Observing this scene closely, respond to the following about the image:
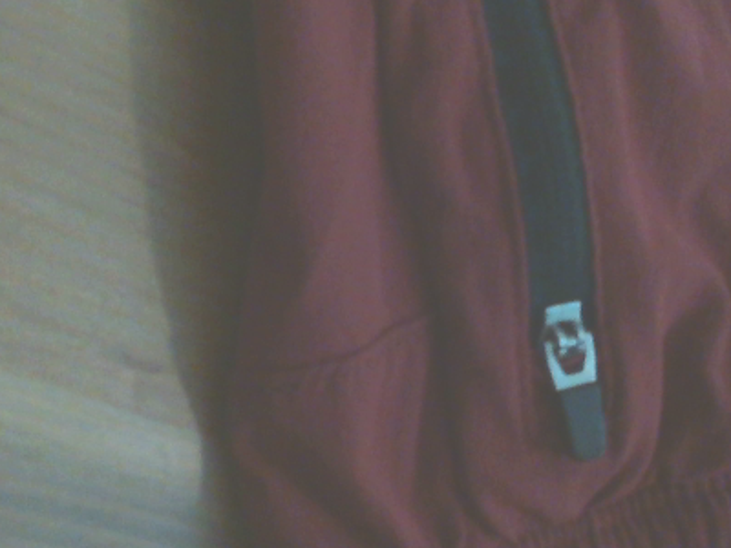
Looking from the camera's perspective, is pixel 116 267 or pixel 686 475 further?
pixel 686 475

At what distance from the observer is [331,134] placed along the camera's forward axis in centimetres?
12.7

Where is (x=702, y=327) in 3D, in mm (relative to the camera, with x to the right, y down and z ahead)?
(48, 8, 156)

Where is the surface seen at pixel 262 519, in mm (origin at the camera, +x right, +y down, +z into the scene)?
(-12, 29, 132)

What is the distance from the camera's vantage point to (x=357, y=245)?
0.130 metres

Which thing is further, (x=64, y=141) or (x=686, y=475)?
(x=686, y=475)

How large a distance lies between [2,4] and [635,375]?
89 mm

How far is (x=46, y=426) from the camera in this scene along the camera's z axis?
12.0 cm

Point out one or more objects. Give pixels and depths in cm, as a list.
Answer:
- shorts (671, 194): 15.3 cm

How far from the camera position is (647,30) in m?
0.147

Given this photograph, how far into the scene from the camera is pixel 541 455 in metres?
0.143

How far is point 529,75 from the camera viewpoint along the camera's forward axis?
5.41 inches

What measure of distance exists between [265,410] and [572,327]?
1.62 inches

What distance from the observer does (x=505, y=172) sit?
0.137 metres

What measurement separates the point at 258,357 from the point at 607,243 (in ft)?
0.157

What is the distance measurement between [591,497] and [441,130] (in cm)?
5.5

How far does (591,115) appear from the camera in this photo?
0.463ft
